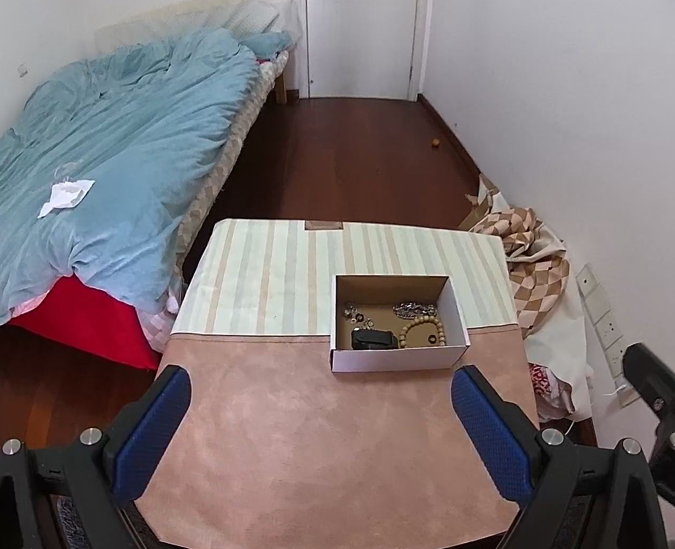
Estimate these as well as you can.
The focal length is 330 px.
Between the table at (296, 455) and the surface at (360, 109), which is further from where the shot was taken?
surface at (360, 109)

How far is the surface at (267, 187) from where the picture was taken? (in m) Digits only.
1.482

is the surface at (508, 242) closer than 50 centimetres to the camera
No.

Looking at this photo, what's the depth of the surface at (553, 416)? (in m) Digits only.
0.736

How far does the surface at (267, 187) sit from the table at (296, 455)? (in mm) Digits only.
1320

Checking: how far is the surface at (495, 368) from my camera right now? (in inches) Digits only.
17.6

